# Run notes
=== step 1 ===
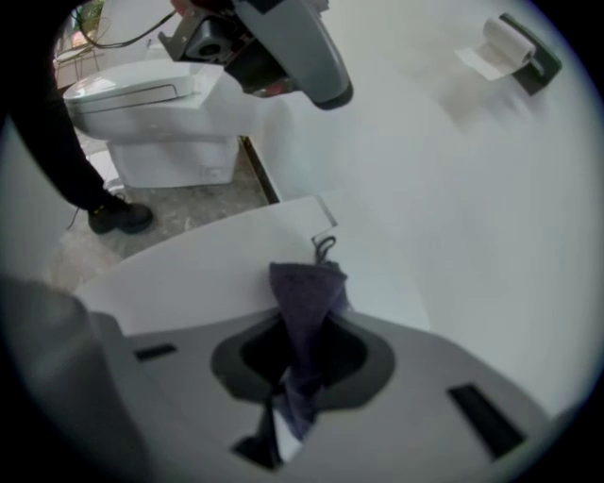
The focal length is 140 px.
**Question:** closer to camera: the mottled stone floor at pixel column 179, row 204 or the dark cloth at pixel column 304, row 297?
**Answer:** the dark cloth

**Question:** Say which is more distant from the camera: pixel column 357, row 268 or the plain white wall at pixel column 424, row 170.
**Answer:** the plain white wall at pixel column 424, row 170

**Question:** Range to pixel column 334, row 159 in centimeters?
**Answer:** 41.8 centimetres

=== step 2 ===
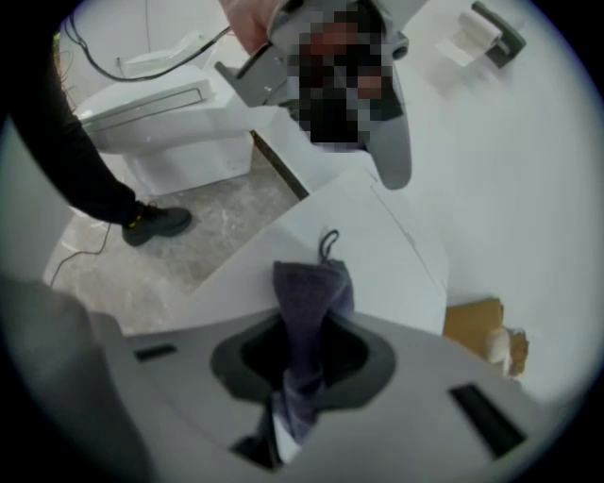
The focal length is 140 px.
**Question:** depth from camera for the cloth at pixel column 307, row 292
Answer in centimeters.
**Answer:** 9.0 centimetres

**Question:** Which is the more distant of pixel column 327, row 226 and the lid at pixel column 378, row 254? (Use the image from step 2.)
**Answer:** the lid at pixel column 378, row 254

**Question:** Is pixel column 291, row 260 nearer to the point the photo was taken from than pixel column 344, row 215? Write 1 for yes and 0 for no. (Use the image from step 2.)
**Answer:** 1

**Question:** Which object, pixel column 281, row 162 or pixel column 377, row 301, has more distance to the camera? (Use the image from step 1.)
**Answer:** pixel column 281, row 162

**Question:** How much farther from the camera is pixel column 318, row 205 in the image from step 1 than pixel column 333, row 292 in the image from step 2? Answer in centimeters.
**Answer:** 8.4 centimetres

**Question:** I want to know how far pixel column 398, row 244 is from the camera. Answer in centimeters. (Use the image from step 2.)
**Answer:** 21.7 centimetres

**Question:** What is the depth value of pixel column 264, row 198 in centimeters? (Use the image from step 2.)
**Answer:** 71.0 centimetres

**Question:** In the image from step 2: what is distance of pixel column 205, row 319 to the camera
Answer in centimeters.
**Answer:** 7.9 centimetres

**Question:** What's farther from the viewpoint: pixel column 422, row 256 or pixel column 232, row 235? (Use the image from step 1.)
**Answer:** pixel column 422, row 256

